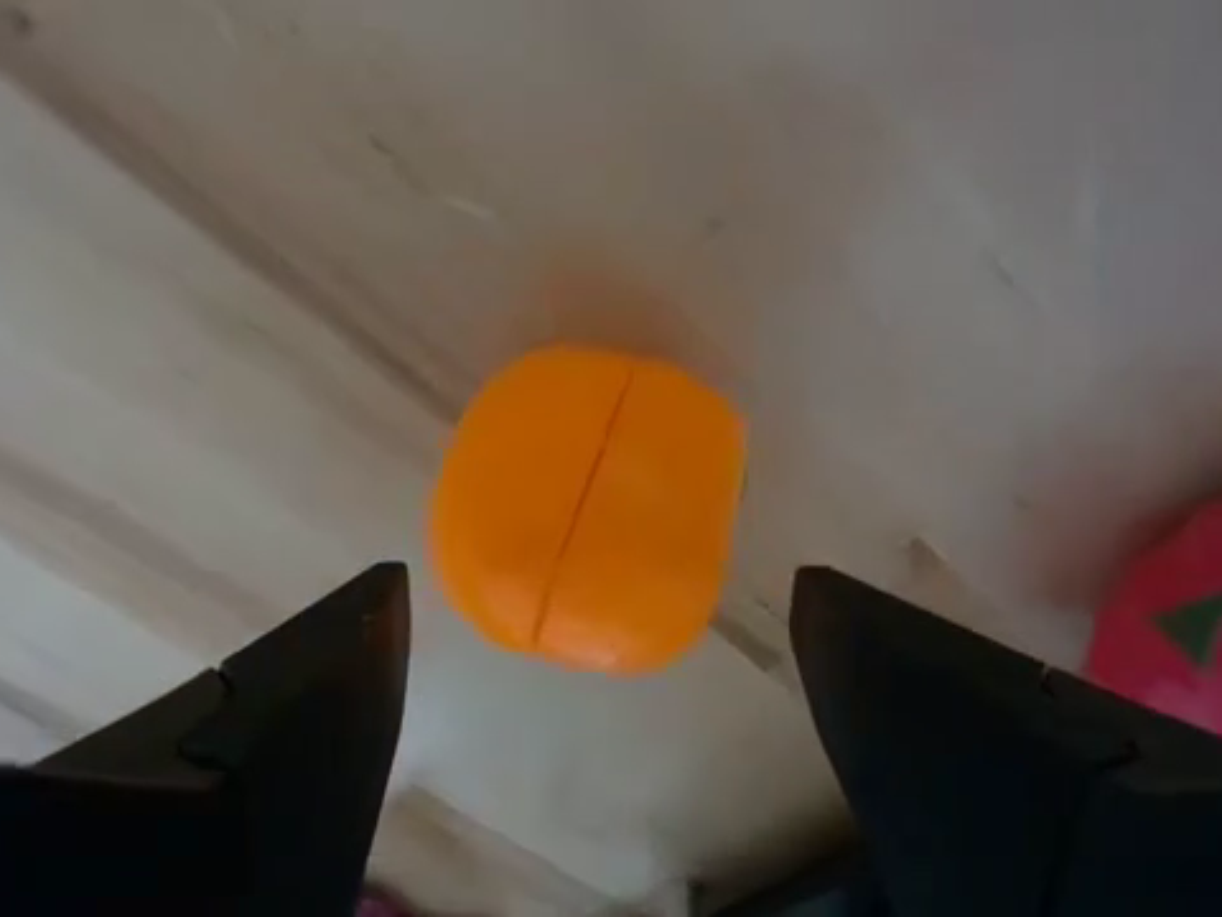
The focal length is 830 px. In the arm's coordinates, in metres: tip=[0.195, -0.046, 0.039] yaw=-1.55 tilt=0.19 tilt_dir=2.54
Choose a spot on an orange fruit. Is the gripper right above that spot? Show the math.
Orange fruit: at (594, 457)
Spot straight below the gripper: (608, 579)
Offset right in the image ≈ -0.004 m
Offset up in the image ≈ 0.014 m
Image right, in the arm's axes = (cos(yaw), sin(yaw)) = (cos(-1.55), sin(-1.55)) = (0.021, -1.000)
Image up, in the arm's axes = (-sin(yaw), cos(yaw)) = (1.000, 0.021)
Move = offset right × image right + offset up × image up = -0.004 × (0.021, -1.000) + 0.014 × (1.000, 0.021) = (0.014, 0.004) m
New position = tip + move = (0.195, -0.046) + (0.014, 0.004) = (0.209, -0.042) m
Length of the move = √(0.014² + 0.004²) = 0.015 m
Lined up (within 0.02 m)? 0.015 < 0.02, so yes
